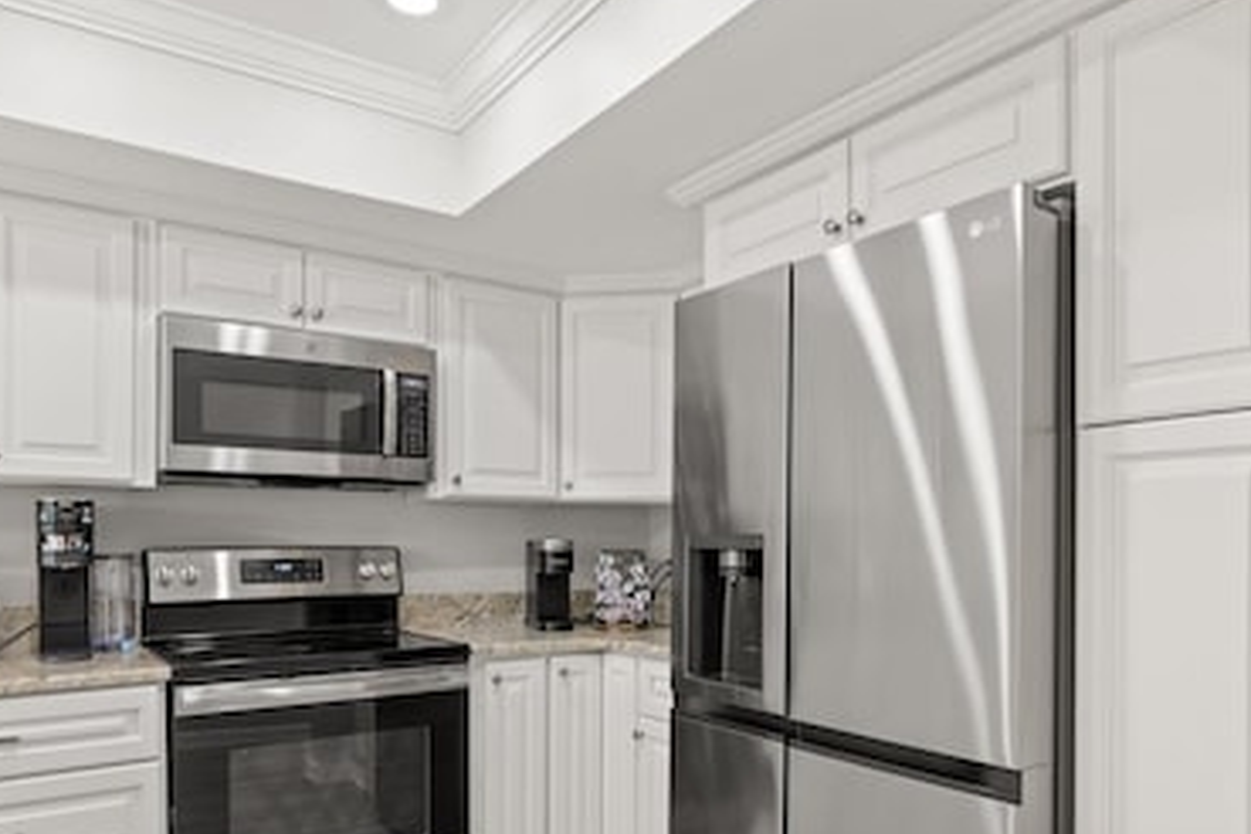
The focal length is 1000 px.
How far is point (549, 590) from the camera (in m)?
3.391
